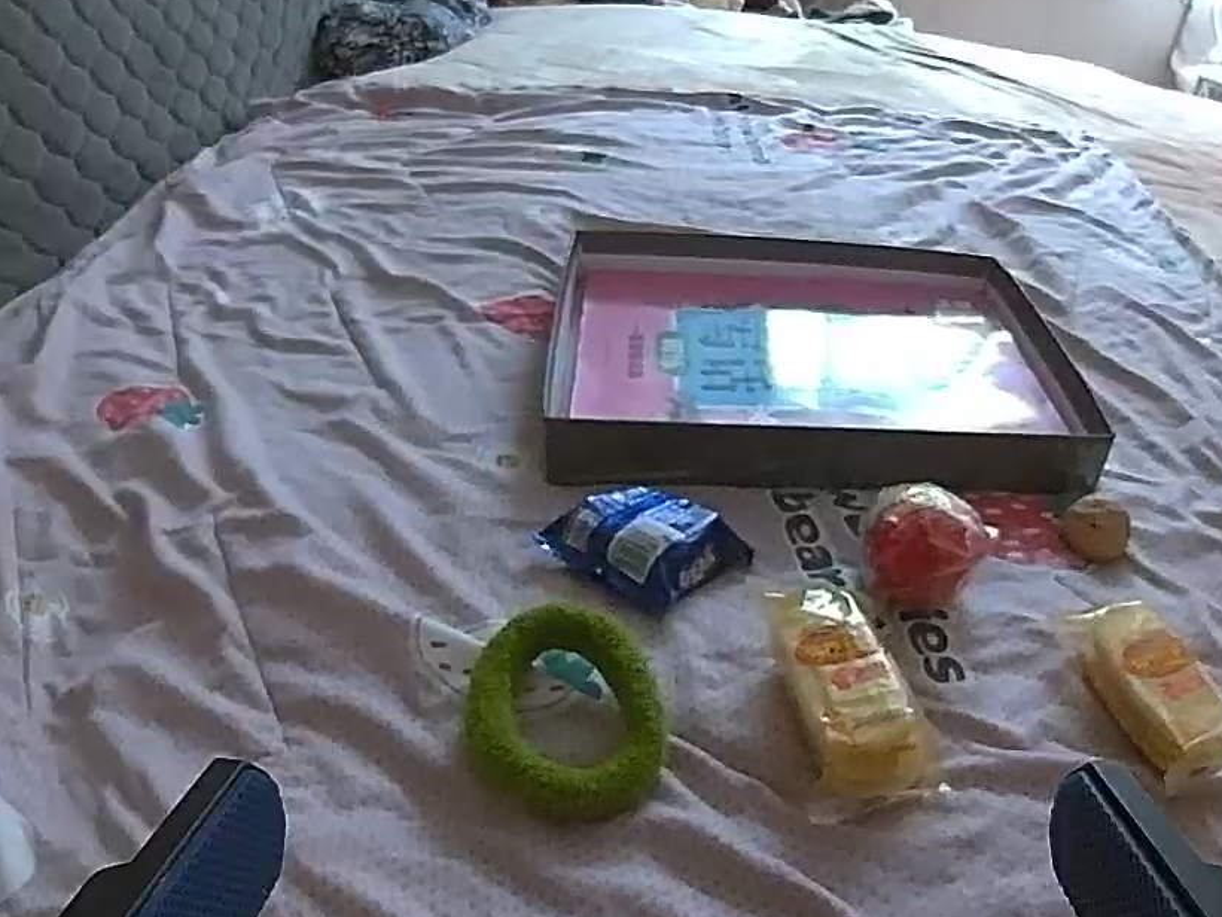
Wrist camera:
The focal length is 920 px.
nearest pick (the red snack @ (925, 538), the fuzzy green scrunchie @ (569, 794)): the fuzzy green scrunchie
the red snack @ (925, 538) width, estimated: 4.7 cm
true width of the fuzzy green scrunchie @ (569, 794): 6.9 cm
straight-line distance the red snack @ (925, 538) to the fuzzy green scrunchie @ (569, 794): 17.5 cm
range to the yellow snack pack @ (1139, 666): 32.1 cm
